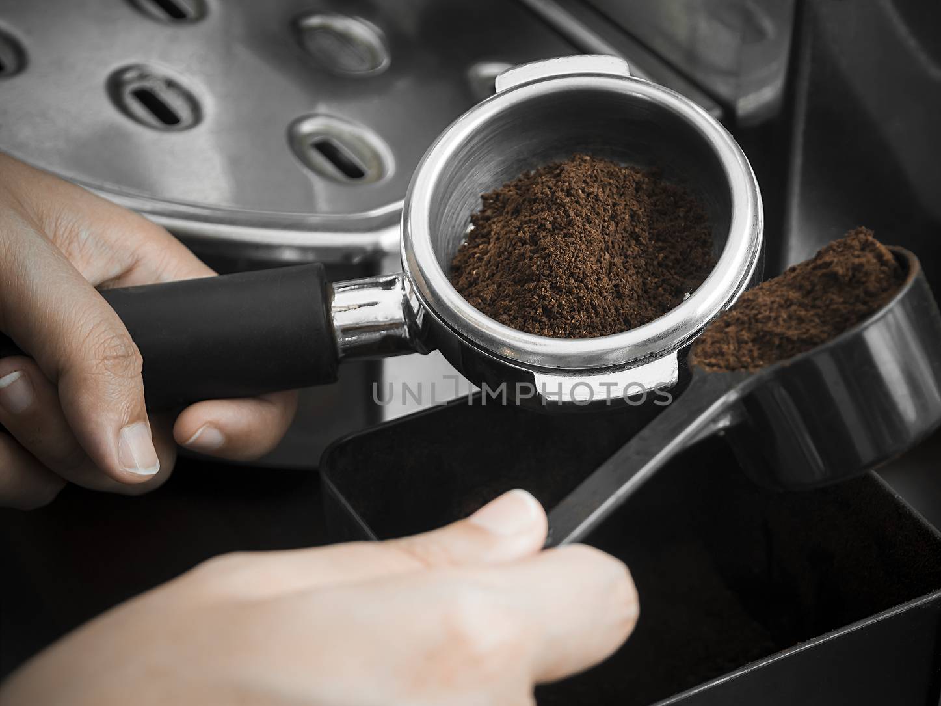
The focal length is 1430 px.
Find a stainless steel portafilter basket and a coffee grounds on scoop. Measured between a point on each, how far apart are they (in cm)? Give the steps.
Stainless steel portafilter basket: at (539, 140), depth ≈ 30.7 cm
Coffee grounds on scoop: at (802, 305), depth ≈ 26.9 cm
Offset across the image ≈ 6.2 cm
Depth offset = 30.7 - 26.9 = 3.8 cm
Distance = √(offset across the image² + depth offset²) = √(6.2² + 3.8²) = 7.3 cm
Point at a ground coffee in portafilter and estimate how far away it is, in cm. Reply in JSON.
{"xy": [583, 250], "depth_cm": 28.6}
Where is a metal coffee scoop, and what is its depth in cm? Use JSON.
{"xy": [799, 409], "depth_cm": 26.7}
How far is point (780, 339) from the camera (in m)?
0.267
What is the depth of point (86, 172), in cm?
36.5
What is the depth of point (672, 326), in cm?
26.9
